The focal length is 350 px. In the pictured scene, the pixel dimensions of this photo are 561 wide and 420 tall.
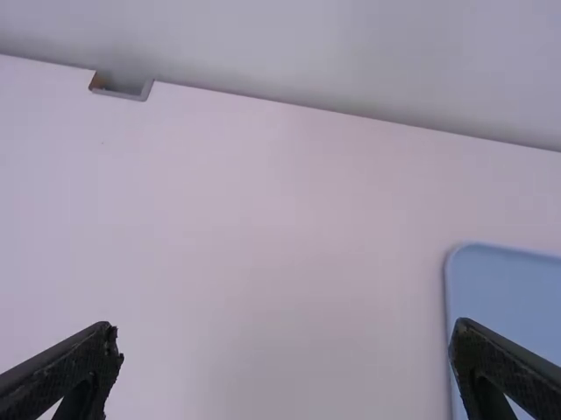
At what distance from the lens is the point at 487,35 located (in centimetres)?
31.4

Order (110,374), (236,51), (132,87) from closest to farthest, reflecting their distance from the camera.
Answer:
(110,374)
(236,51)
(132,87)

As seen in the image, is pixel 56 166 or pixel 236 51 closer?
pixel 56 166

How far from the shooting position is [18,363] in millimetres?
263

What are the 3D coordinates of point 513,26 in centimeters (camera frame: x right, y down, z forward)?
(20.7, -16.8, 30.5)

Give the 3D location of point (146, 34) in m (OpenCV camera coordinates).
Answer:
(-0.143, -0.191, 0.362)

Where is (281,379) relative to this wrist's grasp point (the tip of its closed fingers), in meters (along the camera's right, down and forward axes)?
(-0.001, 0.100, 0.184)

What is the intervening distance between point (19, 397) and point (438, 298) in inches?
12.86

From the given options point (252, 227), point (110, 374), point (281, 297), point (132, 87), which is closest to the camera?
point (110, 374)

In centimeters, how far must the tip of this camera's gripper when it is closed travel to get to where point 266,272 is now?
21.9

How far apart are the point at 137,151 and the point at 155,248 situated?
0.107 m

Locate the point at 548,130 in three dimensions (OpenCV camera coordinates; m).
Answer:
(0.318, -0.100, 0.406)

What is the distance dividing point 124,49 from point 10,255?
0.801 feet

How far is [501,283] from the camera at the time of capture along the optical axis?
327 mm

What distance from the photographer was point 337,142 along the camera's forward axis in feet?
1.247

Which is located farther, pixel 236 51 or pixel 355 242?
pixel 236 51

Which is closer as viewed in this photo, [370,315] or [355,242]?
[370,315]

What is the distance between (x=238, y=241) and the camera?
0.322 m

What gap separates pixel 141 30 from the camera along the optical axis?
358 mm

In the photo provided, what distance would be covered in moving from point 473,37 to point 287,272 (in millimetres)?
280

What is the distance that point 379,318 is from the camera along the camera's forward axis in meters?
0.308

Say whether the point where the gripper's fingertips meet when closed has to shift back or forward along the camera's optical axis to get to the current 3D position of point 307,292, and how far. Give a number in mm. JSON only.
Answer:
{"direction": "forward", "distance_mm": 215}

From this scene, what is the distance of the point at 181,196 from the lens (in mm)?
334

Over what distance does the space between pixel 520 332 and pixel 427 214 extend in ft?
0.442

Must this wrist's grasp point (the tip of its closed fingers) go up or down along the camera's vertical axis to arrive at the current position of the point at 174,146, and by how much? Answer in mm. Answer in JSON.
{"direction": "up", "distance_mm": 105}

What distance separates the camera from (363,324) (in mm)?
304

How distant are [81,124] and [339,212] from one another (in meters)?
0.282
